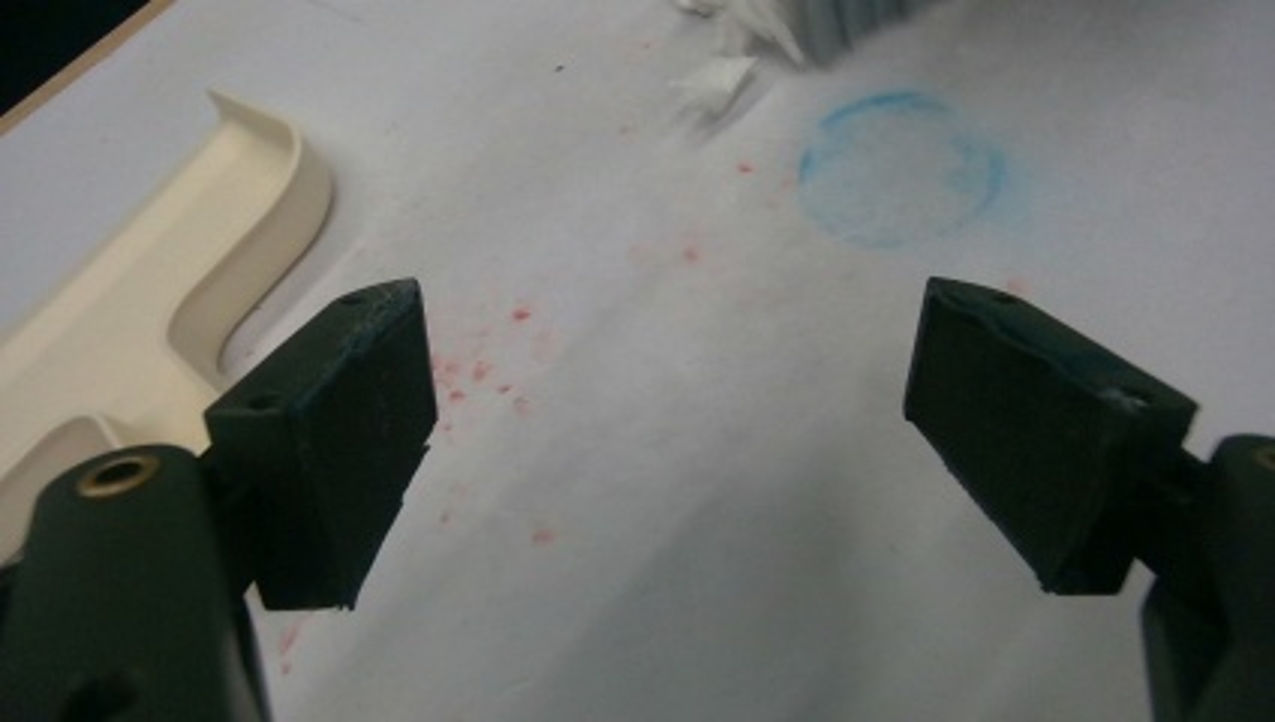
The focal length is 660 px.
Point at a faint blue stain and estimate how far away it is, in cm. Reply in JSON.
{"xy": [900, 172], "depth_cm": 15.6}
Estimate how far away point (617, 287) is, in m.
0.164
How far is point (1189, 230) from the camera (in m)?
0.129
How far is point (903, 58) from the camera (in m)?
0.173
